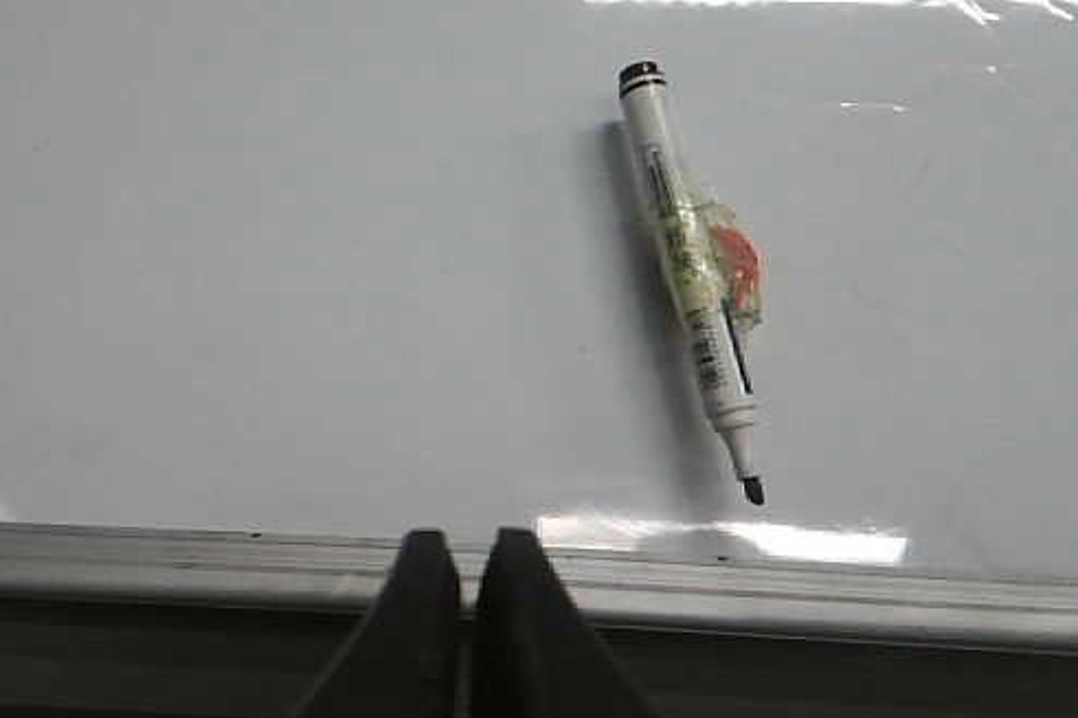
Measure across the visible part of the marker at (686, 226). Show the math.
True size ≈ 13.6 cm
Endpoints: (642, 61), (761, 502)
Apparent size = sqrt((761 - 642)^2 + (502 - 61)^2) = 457 px
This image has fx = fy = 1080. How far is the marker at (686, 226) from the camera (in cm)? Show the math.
Distance from the camera = focal length * true size / apparent size = 1080 * 13.6 / 457 = 32.1 cm
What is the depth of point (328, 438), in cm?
32.7
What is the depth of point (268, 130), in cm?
35.3
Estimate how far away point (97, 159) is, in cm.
34.9
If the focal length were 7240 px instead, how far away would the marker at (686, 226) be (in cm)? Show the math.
Distance from the camera = focal length * true size / apparent size = 7240 * 13.6 / 457 = 215.5 cm
